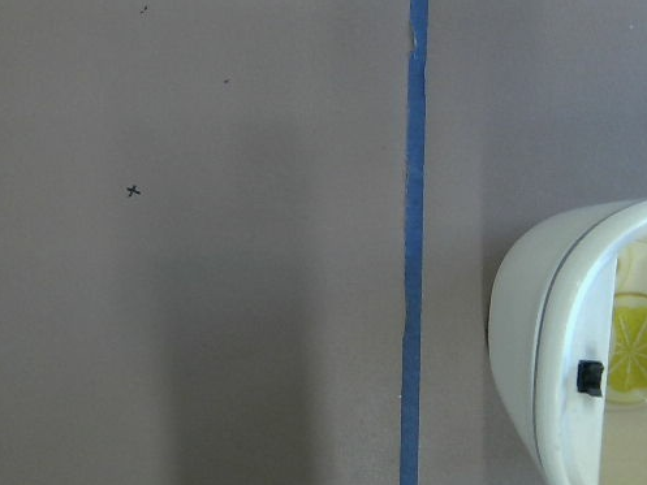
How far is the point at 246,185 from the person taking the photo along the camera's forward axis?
352mm

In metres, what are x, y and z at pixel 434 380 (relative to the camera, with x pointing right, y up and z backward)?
(0.064, -0.080, -0.348)

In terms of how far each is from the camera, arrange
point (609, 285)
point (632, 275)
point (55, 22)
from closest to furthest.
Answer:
point (609, 285) → point (632, 275) → point (55, 22)

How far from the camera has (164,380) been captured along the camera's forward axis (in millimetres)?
361

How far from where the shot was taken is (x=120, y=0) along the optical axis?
0.353 metres

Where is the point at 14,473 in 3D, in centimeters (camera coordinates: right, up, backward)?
(-19.4, -14.5, -37.1)

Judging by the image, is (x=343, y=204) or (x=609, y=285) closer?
(x=609, y=285)

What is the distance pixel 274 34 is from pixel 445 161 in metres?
0.123

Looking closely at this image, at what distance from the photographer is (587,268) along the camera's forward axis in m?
0.208

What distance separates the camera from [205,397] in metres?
0.359

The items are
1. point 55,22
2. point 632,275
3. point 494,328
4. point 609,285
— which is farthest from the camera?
point 55,22

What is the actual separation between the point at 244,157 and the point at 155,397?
6.07 inches

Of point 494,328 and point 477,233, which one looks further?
point 477,233

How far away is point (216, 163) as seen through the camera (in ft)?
1.157

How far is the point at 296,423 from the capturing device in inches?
14.00

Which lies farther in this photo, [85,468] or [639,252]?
[85,468]

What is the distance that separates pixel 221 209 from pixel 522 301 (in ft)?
0.594

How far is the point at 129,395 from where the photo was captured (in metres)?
0.363

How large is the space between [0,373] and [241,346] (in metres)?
0.154

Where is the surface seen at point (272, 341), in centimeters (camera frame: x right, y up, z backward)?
(-3.0, -5.9, -35.5)

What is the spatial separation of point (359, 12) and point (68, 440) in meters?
0.311

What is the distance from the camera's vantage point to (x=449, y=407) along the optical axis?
348 millimetres
